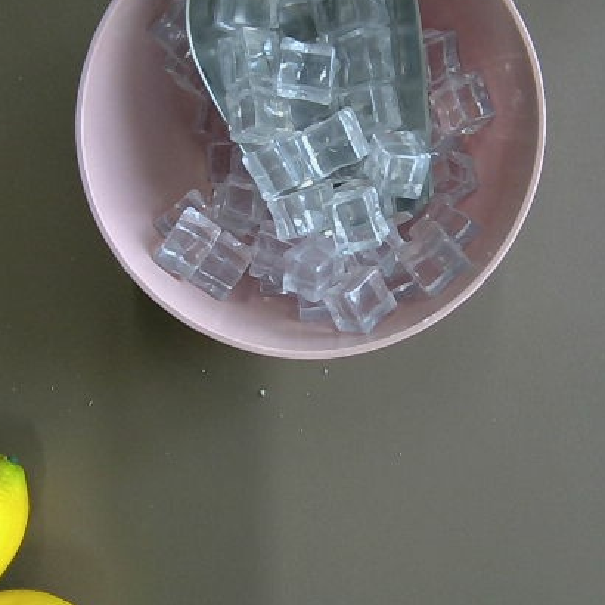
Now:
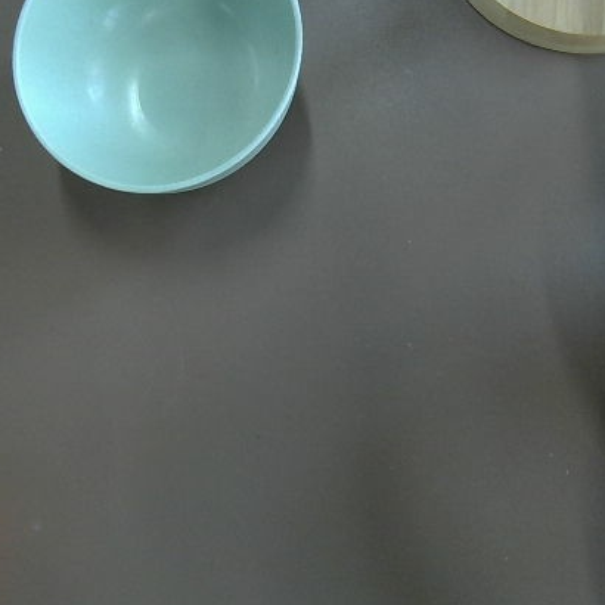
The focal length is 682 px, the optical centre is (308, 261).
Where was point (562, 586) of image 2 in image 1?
[112, 284]
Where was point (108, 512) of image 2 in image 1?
out of view
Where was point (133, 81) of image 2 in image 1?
out of view
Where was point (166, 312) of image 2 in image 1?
out of view
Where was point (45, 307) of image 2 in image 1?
out of view
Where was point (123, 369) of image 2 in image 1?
out of view
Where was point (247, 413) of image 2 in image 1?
out of view
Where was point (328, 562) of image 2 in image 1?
out of view
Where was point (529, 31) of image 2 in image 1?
out of view
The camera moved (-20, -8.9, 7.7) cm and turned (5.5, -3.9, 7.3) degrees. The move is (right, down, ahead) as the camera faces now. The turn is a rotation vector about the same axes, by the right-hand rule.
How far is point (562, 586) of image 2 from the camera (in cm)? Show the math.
Same point in image 1: (112, 284)
Lens distortion: small
Corrected for the turn = (112, 284) rotated by (-5.5, 3.9, -7.3) degrees = (168, 371)
Parallax in x = 168 - 562 = -394 px
Pixels from centre = 168 - 308 = -140 px
Depth = (focal length * move right - pixels from centre * move ahead) / parallax = (682 * (-20) - (-140) * 7.7) / (-394) = (-13640 - (-1078)) / (-394) = -12562 / (-394) = 31.9 cm
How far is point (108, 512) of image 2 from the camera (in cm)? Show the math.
Same point in image 1: out of view, so can't triangulate
Depth by eye ≈ 34.9 cm
